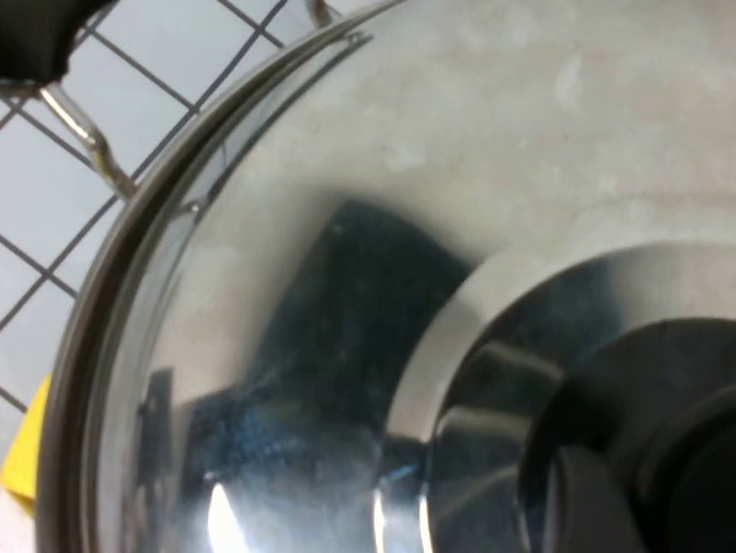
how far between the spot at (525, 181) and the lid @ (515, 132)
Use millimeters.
9 mm.

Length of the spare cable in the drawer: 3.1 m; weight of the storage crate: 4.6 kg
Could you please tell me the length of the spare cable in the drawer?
3.1 m

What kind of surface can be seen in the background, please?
White tiles with dark grid lines

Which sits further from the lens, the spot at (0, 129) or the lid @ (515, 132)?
The spot at (0, 129).

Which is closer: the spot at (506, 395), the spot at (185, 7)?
The spot at (506, 395).

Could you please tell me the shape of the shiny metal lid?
Round and slightly domed

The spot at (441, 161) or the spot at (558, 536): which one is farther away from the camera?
The spot at (441, 161).

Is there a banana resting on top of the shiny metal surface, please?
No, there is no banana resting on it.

